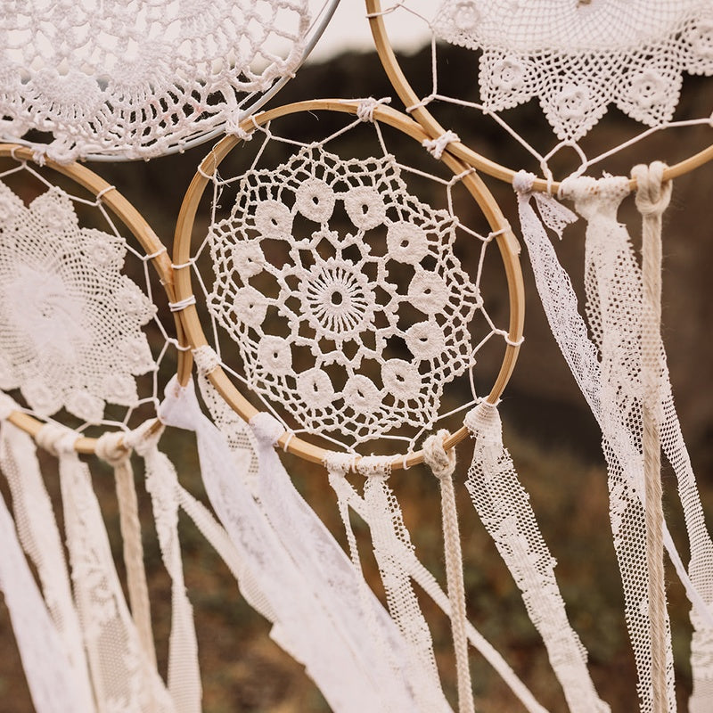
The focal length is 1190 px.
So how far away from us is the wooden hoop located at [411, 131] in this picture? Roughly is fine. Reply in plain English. The camera is 64 cm from the wooden hoop located at [411, 131].
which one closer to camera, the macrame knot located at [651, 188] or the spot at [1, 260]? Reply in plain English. The macrame knot located at [651, 188] sits closer.
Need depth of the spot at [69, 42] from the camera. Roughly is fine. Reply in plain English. I'd say 67 cm.
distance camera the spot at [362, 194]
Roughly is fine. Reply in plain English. That's 66 cm.
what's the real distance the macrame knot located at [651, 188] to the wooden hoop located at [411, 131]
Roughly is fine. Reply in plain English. Looks like 13 cm.
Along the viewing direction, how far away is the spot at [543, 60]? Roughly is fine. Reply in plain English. It's about 62 cm away.
